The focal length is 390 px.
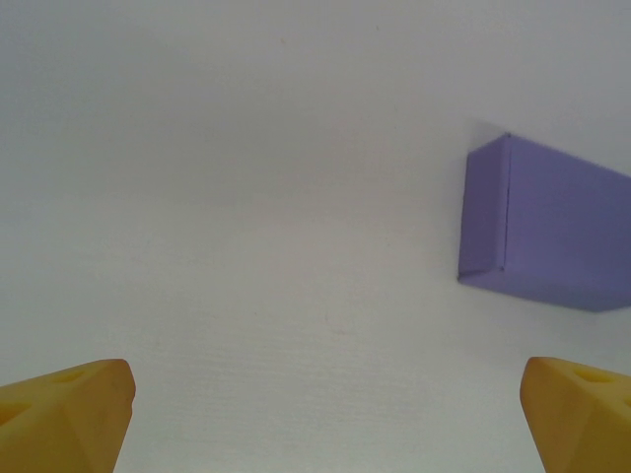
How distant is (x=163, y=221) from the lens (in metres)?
0.24

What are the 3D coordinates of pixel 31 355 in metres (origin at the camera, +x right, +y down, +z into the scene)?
(-0.150, 0.063, 0.204)

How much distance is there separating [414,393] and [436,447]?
3.9 cm

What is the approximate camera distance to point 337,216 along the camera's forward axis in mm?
275

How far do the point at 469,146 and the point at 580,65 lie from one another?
18.0 cm

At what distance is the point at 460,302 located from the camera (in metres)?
0.29

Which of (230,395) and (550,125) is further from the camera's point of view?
(550,125)

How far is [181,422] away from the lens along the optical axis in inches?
8.56

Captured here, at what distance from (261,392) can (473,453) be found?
16.0 centimetres

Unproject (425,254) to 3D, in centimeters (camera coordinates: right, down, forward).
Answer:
(8.6, 1.4, 29.2)

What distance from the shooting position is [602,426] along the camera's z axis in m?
0.07

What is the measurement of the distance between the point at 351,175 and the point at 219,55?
0.12 metres

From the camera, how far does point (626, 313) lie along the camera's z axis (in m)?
0.35

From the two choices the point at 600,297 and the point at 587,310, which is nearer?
the point at 600,297

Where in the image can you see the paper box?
(542, 227)

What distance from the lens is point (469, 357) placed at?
28.6 centimetres

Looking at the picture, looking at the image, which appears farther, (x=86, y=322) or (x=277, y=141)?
(x=277, y=141)

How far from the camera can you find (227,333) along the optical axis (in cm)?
23.7
